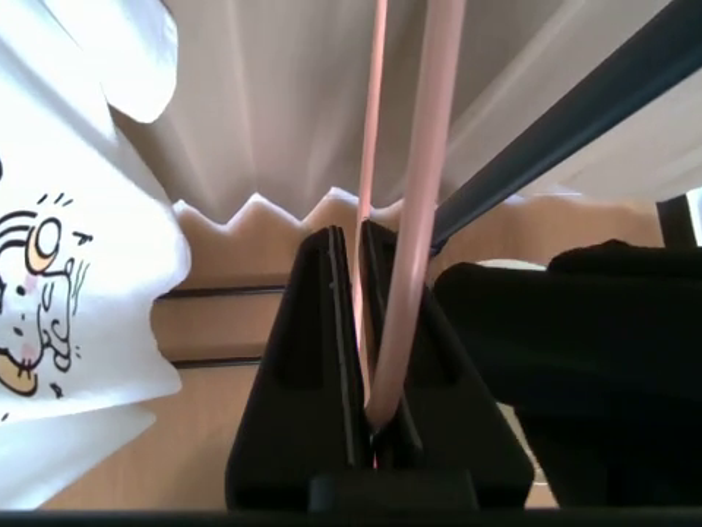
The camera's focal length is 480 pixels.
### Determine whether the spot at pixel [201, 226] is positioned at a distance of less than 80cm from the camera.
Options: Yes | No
No

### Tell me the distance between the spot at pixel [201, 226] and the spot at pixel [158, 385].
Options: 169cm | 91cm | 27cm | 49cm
49cm

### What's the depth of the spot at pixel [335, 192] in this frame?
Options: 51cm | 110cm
110cm

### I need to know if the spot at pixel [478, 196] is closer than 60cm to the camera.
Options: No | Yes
Yes

